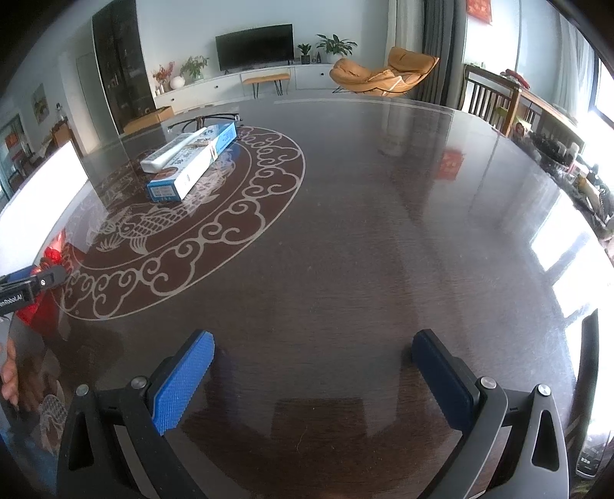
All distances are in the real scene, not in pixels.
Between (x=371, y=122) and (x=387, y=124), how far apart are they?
2.5cm

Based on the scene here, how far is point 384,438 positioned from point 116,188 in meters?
0.405

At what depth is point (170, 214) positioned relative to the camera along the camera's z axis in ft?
0.630

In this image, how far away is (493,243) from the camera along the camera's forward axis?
0.521 ft

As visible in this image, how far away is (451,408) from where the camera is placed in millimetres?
63

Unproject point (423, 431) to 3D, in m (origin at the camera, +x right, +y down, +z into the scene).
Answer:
(0.056, 0.083, 0.087)

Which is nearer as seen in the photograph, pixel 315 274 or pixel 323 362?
pixel 323 362

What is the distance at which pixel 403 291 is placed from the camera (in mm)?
137

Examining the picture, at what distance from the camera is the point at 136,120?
188.5cm

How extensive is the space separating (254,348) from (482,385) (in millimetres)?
109

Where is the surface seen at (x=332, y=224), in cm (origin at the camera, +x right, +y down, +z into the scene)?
(1.6, -2.9, 17.3)

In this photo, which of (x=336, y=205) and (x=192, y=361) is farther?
(x=336, y=205)

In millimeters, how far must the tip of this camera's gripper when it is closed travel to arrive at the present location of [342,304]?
22

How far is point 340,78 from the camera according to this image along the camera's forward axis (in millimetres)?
1460

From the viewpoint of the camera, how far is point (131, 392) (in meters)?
0.057

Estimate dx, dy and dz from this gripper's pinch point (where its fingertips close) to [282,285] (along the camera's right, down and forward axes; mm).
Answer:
(-18, -24, 13)

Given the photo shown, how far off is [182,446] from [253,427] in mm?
43

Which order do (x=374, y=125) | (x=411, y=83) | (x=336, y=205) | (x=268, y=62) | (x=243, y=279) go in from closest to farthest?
1. (x=243, y=279)
2. (x=336, y=205)
3. (x=374, y=125)
4. (x=411, y=83)
5. (x=268, y=62)

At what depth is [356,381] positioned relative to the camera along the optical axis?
0.106 meters

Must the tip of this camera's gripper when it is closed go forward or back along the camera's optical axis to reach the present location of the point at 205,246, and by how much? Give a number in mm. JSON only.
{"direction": "forward", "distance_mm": 35}

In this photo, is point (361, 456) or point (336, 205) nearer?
point (361, 456)

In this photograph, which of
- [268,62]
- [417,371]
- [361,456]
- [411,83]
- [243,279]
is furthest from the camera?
[268,62]

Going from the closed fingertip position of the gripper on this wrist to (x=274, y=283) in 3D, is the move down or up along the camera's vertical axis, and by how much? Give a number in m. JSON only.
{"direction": "up", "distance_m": 0.025}

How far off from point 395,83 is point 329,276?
1.860 m

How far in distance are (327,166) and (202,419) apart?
233 mm

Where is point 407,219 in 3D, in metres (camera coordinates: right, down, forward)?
(0.077, -0.036, 0.175)

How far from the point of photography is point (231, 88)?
205.2cm
